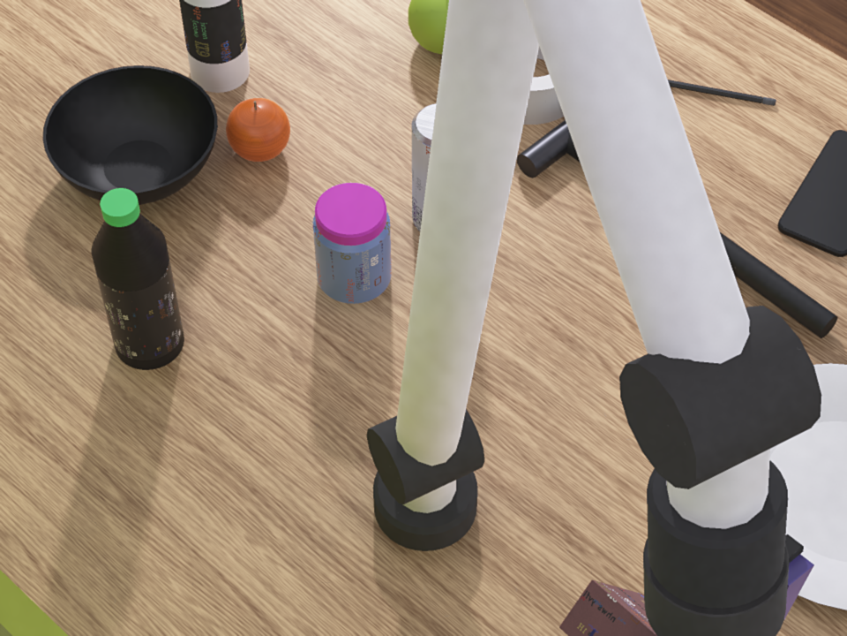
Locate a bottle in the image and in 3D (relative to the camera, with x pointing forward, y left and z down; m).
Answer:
(137, 284), at (1.424, 0.237, -0.027)

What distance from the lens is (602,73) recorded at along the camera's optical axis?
77.9cm

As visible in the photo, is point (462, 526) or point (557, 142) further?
point (557, 142)

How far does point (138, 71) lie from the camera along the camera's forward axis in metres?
1.67

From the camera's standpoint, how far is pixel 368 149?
167.7cm

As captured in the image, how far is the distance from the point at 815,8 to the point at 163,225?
5.067 ft

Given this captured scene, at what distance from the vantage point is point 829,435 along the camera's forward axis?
147.5 centimetres

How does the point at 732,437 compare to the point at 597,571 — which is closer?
the point at 732,437

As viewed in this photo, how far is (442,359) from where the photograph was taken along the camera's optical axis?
1179mm

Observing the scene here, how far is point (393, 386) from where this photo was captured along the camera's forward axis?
4.956 feet

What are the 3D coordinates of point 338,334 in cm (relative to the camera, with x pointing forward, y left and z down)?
(154.4, 7.7, 1.5)

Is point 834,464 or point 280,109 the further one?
point 280,109

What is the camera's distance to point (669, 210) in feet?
2.58

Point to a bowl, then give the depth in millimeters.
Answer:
(131, 132), 1682 millimeters

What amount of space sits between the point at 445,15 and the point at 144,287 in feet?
1.51

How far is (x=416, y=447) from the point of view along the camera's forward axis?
4.292 ft

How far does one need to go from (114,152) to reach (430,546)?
21.05 inches

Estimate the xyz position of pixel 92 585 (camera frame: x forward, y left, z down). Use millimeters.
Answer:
(1394, 269, 217)

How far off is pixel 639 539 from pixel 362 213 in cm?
36.8
